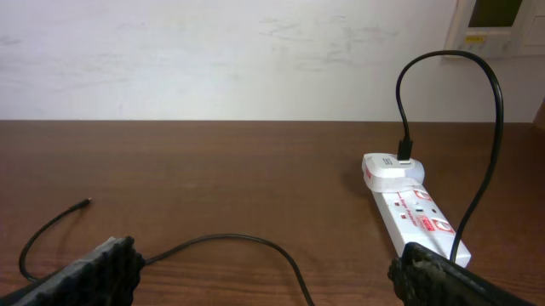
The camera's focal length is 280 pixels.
Which one is less deep in the scene, point (125, 126) or point (92, 203)? Format: JSON
=> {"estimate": "point (92, 203)"}
Measured from the camera, is point (237, 247) farther than point (503, 42)? Format: JSON
=> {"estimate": false}
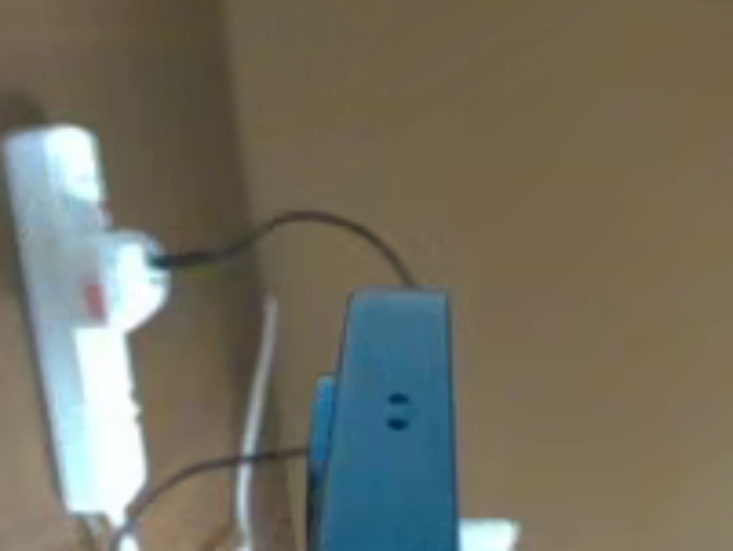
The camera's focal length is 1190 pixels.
Measured from the camera, is point (289, 505) farther than point (118, 158)? Format: JSON
=> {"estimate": true}
